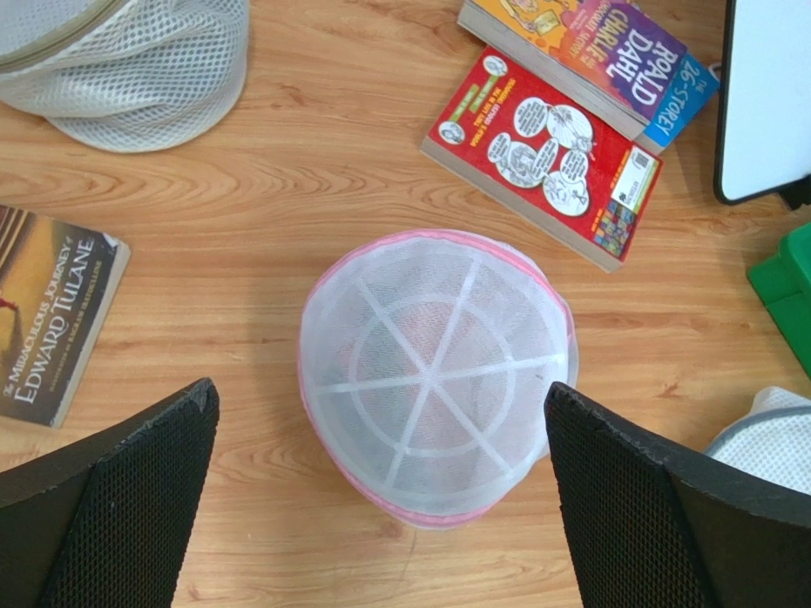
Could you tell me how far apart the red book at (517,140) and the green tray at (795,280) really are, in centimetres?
26.3 cm
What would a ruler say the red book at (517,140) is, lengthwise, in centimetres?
19.4 cm
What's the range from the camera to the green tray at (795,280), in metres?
0.472 m
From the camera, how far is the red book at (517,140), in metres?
0.488 m
